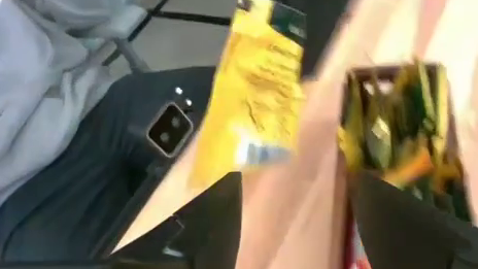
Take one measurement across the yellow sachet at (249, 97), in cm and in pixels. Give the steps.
True size ~ 3.3 cm
Opposite edges: (213, 87), (299, 111)
Apparent size = sqrt((299 - 213)**2 + (111 - 87)**2) = 89 px
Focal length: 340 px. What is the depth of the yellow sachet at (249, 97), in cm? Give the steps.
Distance from the camera = focal length * true size / apparent size = 340 * 3.3 / 89 = 12.6 cm
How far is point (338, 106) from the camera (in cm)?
32.3
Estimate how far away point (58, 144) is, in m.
0.63
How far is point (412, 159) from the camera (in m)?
0.19
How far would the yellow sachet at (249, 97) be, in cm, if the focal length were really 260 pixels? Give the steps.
Distance from the camera = focal length * true size / apparent size = 260 * 3.3 / 89 = 9.6 cm
